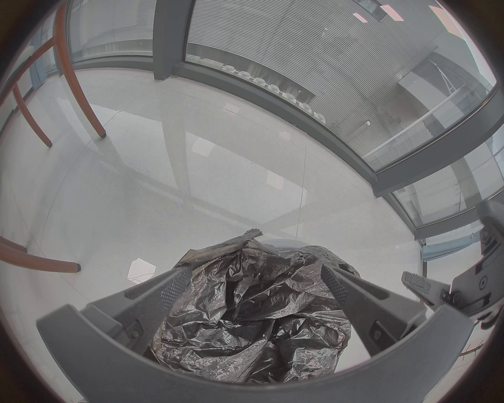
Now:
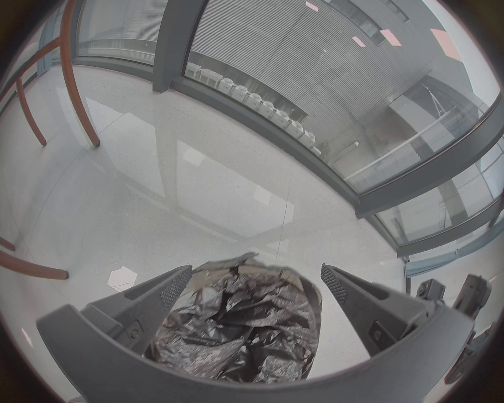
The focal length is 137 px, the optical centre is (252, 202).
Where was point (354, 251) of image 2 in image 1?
[371, 235]
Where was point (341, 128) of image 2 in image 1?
[351, 107]
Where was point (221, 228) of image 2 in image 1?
[235, 214]
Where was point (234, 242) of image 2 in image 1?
[249, 227]
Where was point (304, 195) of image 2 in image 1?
[317, 177]
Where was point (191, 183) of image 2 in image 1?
[201, 170]
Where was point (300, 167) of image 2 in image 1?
[311, 149]
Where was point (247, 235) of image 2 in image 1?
[262, 220]
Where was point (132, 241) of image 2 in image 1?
[144, 233]
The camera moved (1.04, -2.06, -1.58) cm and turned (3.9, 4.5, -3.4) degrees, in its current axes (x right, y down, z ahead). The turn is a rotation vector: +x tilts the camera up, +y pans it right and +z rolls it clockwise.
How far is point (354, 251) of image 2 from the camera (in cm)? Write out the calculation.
Same point in image 1: (371, 235)
Lens distortion: too large to triangulate
Estimated depth ≈ 67.2 cm
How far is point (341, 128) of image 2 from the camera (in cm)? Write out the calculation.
Same point in image 1: (351, 107)
Lens distortion: too large to triangulate
Estimated depth ≈ 57.3 cm
